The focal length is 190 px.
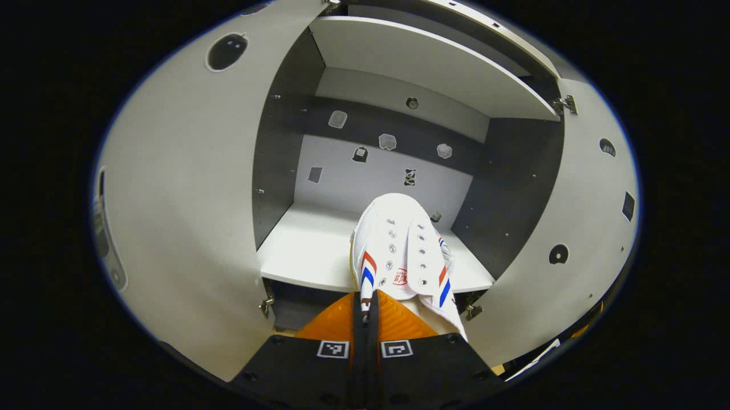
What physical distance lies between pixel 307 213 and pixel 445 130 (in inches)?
16.65

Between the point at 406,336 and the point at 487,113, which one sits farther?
the point at 487,113

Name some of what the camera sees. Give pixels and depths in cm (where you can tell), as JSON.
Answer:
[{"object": "cabinet", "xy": [365, 181], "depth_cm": 45.2}, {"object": "shoe", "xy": [399, 250]}]

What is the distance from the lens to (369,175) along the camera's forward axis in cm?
44.5

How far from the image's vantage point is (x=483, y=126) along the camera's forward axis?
0.40 m

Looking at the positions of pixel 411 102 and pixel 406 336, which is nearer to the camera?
pixel 406 336

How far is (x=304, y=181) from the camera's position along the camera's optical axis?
17.07 inches

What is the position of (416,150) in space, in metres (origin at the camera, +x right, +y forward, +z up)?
(0.129, 0.423, 0.157)

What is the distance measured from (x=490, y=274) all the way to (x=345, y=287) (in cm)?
36.5

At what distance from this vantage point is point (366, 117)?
37.1 cm

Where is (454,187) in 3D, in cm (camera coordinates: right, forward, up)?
(26.0, 48.4, 6.1)

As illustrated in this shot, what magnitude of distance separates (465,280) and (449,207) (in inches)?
10.80

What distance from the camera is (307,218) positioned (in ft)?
1.32

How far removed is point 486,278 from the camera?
0.33 m

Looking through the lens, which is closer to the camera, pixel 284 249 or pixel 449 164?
pixel 284 249

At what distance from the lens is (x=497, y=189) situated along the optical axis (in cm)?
39.4

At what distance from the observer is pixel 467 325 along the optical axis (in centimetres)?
32.8

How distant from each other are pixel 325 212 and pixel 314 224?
70 millimetres
